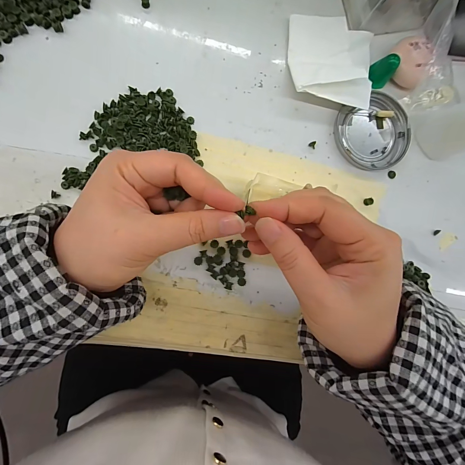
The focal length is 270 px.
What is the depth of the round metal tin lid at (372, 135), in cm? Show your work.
Edge pixels: (373, 90), (373, 171)
Real size ≈ 8.3 cm
Size in pixels = 171 − 90 = 81 px
Depth = focal length × real size / size in pixels = 270 × 8.3 / 81 = 27.7 cm
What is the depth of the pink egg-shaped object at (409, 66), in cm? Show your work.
Edge pixels: (411, 36), (411, 90)
Real size ≈ 5.4 cm
Size in pixels = 90 − 36 = 54 px
Depth = focal length × real size / size in pixels = 270 × 5.4 / 54 = 27.0 cm
